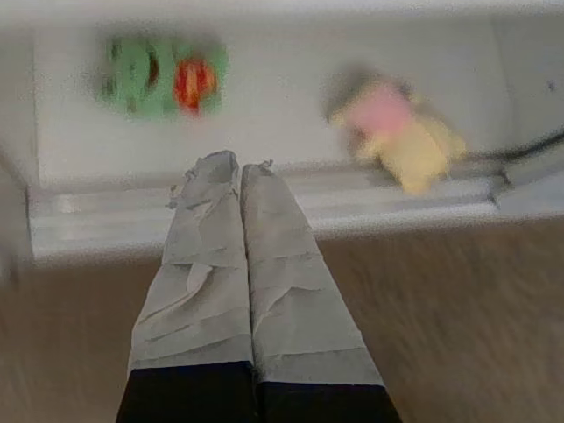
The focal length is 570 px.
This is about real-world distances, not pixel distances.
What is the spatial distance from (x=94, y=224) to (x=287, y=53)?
393 mm

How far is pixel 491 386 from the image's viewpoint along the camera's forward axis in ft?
3.11

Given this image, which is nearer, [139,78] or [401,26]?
[139,78]

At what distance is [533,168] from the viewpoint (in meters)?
0.89

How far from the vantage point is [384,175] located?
2.953ft

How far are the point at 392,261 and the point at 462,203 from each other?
0.14 m

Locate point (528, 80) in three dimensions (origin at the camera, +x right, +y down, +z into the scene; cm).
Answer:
(36.2, -19.8, 92.3)

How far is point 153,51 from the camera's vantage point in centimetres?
75.9

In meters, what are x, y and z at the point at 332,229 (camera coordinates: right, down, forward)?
(0.070, 0.027, 0.869)

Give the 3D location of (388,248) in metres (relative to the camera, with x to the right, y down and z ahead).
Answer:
(0.163, 0.058, 0.949)

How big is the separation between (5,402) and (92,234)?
0.865ft

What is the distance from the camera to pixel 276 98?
86.8 cm

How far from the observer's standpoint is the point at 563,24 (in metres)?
0.85

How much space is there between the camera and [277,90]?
0.87 metres

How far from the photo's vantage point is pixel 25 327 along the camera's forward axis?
0.77 m

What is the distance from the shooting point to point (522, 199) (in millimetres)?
886

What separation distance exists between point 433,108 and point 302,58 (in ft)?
0.72

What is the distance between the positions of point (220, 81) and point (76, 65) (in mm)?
211

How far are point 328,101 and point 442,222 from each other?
25.5cm
